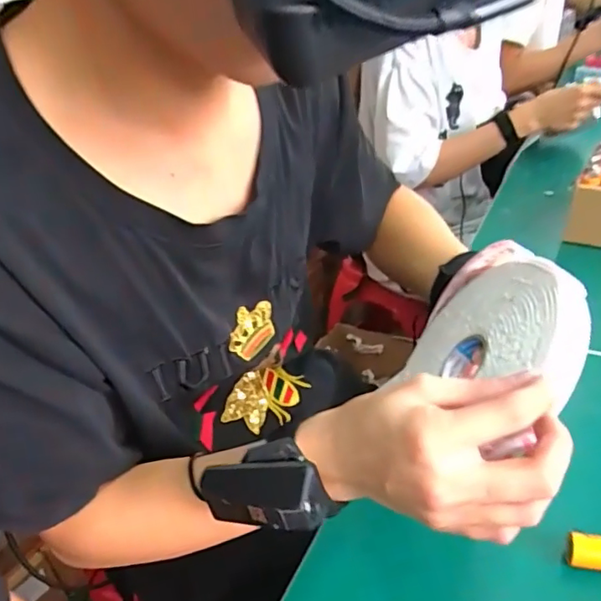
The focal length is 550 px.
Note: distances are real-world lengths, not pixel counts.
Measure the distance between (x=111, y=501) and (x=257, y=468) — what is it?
0.128 meters

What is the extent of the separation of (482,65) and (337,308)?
23.21 inches

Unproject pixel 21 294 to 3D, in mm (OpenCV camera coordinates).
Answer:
(-156, -2, 307)

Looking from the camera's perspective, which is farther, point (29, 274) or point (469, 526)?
point (29, 274)

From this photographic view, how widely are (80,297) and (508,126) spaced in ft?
3.006

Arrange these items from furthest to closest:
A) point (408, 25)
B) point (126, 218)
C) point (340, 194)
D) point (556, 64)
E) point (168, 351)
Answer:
point (556, 64), point (340, 194), point (168, 351), point (126, 218), point (408, 25)

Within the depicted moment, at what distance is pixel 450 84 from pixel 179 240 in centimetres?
88.6

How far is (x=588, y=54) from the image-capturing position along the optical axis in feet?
5.207

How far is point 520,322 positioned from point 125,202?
24.6 cm

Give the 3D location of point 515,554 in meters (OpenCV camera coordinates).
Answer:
(0.145, 0.171, 0.350)

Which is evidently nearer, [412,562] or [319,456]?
[319,456]

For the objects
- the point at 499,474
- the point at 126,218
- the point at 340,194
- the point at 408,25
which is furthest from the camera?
the point at 340,194

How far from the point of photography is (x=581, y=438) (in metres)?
0.439

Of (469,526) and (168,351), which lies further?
(168,351)

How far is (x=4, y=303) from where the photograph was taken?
30.1cm

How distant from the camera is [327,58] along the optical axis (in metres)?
0.185

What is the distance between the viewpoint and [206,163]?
1.205ft

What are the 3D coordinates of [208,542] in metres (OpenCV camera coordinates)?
(-0.063, 0.165, 0.351)

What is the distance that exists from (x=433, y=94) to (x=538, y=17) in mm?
656

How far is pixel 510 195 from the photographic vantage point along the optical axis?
0.942 m

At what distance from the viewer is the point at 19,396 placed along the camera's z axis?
1.061 feet

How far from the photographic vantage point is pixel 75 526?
346 mm

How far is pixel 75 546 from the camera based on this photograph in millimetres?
352
